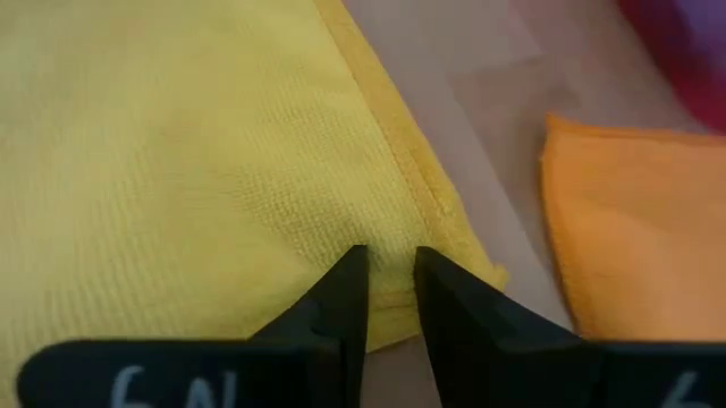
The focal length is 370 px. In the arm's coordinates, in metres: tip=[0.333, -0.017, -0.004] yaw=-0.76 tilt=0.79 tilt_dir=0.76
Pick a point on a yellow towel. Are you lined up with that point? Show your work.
Yellow towel: pixel (216, 153)
Going straight down, the gripper lands at: (399, 265)
Gap right in the picture ~ -0.058 m
Gap up in the picture ~ 0.035 m
Picture right, in the arm's axes = (cos(yaw), sin(yaw)) = (cos(-0.76), sin(-0.76)) = (0.725, -0.689)
Picture up, in the arm's axes = (-sin(yaw), cos(yaw)) = (0.689, 0.725)
Move = gap right * picture right + gap up * picture up = -0.058 * (0.725, -0.689) + 0.035 * (0.689, 0.725) = (-0.018, 0.065) m
Goal = tip + move = (0.333, -0.017) + (-0.018, 0.065) = (0.315, 0.048) m
Distance to move = sqrt((-0.018)**2 + 0.065**2) = 0.067 m
Lined up (within 0.02 m)? 0.067 >= 0.02, so no
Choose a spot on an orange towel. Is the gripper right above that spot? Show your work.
Orange towel: pixel (636, 180)
Going straight down, the gripper lands at: (399, 265)
Gap right in the picture ~ 0.086 m
Gap up in the picture ~ 0.032 m
Picture right, in the arm's axes = (cos(yaw), sin(yaw)) = (cos(-0.76), sin(-0.76)) = (0.725, -0.689)
Picture up, in the arm's axes = (-sin(yaw), cos(yaw)) = (0.689, 0.725)
Move = gap right * picture right + gap up * picture up = 0.086 * (0.725, -0.689) + 0.032 * (0.689, 0.725) = (0.084, -0.036) m
Goal = tip + move = (0.333, -0.017) + (0.084, -0.036) = (0.417, -0.053) m
Distance to move = sqrt(0.084**2 + (-0.036)**2) = 0.091 m
Lined up (within 0.02 m)? 0.091 >= 0.02, so no
